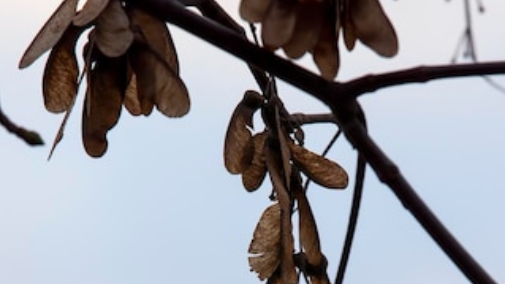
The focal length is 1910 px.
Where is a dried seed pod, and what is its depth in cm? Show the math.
Pixel: (102, 102)
Edge pixels: (92, 156), (111, 57)
Size in the image = √((111 - 92)² + (156 - 57)²) = 101 px
Physical size ≈ 3.3 cm
Depth = focal length · physical size / size in the image = 1910 · 3.3 / 101 = 62.4 cm
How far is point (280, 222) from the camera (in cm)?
65.6
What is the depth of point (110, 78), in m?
0.626
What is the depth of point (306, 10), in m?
0.550
